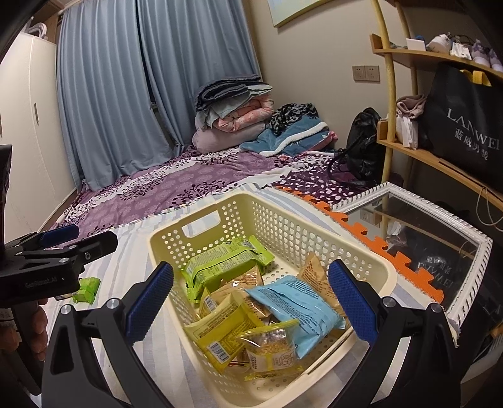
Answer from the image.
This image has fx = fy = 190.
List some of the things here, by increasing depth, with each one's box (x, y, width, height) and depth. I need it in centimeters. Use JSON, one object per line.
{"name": "yellow snack package", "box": [238, 319, 65, 61], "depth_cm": 13.2}
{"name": "yellow snack package", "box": [184, 293, 79, 80], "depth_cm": 14.3}
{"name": "brown snack package", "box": [228, 348, 22, 19], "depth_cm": 14.9}
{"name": "blue snack package", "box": [246, 275, 99, 84], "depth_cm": 18.5}
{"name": "yellow snack package", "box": [296, 253, 50, 64], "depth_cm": 21.3}
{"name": "yellow snack package", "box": [199, 266, 72, 53], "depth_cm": 23.5}
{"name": "brown snack package", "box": [219, 266, 45, 23], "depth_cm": 23.6}
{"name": "cream plastic basket", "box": [150, 192, 247, 216], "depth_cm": 27.0}
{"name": "green snack package", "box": [181, 235, 93, 67], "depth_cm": 28.7}
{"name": "black leather bag", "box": [328, 108, 57, 79], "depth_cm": 67.2}
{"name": "folded blue blanket", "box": [240, 115, 88, 42], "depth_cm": 108.7}
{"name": "pink pillow", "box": [213, 94, 61, 38], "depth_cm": 126.7}
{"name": "pink pillow", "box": [192, 121, 73, 33], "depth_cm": 131.6}

